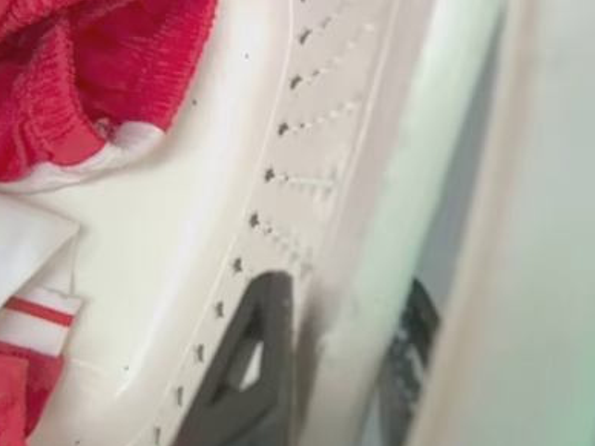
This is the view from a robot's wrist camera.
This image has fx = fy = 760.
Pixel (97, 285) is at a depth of 22 cm.
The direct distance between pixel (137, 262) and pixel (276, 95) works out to 6 cm.
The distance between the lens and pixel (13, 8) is 20 cm.
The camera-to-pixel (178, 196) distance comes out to 23 cm.
